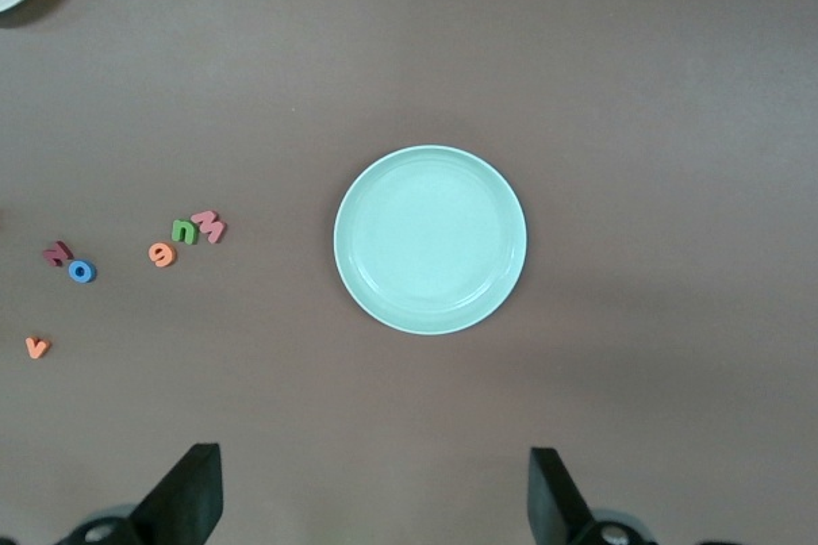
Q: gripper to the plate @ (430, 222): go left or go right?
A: right
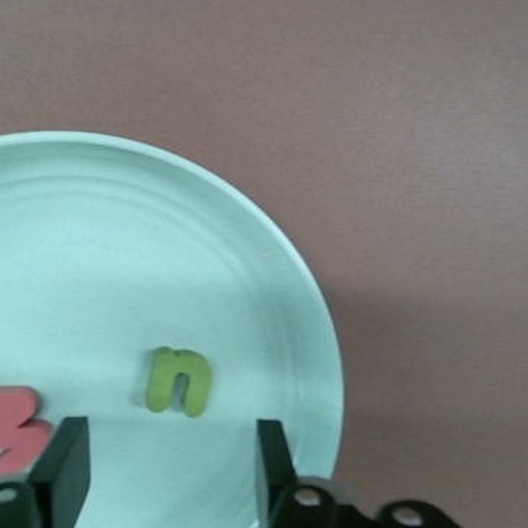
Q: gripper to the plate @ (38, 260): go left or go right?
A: left
